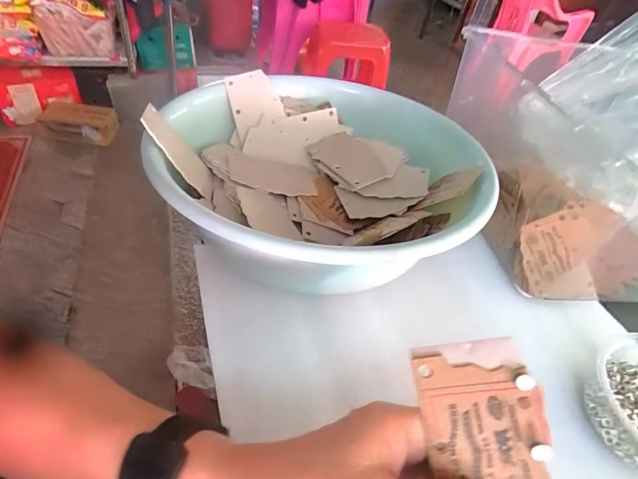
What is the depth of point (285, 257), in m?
0.32
